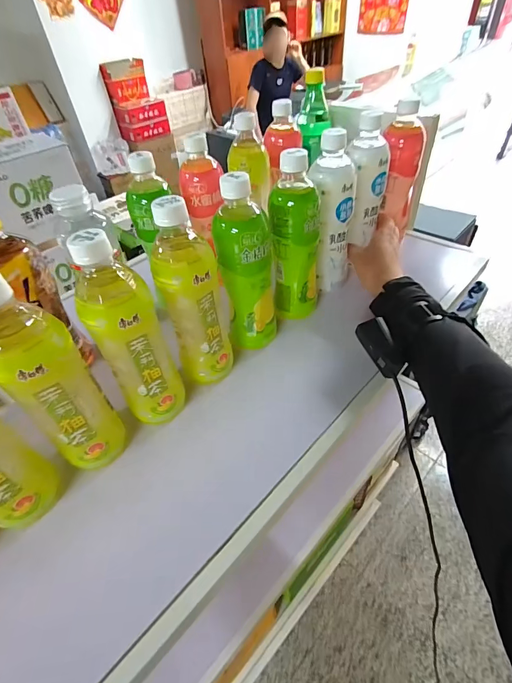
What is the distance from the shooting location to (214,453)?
51.4 cm

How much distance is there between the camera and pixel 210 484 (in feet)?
1.655

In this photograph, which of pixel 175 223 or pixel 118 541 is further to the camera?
pixel 118 541

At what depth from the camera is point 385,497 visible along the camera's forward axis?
1438 mm

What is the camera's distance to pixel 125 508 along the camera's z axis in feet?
1.455

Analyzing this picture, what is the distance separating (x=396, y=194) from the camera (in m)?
0.561

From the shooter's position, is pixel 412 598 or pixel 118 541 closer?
pixel 118 541

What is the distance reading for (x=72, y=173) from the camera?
103.6 centimetres

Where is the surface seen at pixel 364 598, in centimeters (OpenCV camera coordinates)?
(38.3, 90.2, 124.3)

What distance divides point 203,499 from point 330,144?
1.612 feet

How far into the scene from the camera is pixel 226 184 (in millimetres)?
352

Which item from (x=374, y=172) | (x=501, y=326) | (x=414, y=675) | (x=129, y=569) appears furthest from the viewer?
(x=501, y=326)

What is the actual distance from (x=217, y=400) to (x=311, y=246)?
0.253 metres

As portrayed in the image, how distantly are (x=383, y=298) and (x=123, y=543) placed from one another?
0.446 m

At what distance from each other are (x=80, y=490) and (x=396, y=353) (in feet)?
1.298

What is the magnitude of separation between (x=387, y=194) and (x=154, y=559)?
24.58 inches

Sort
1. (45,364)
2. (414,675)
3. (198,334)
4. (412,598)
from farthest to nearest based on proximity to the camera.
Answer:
(412,598)
(414,675)
(198,334)
(45,364)

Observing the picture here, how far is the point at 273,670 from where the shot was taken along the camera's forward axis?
3.643ft

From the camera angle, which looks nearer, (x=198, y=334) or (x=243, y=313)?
(x=198, y=334)

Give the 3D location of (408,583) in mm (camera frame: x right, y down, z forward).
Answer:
(546, 866, 1265)

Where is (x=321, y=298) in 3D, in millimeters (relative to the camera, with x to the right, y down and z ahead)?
(102, -67, 546)

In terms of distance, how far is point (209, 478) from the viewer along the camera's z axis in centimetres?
50.6

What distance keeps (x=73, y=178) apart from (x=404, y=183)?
3.083 ft
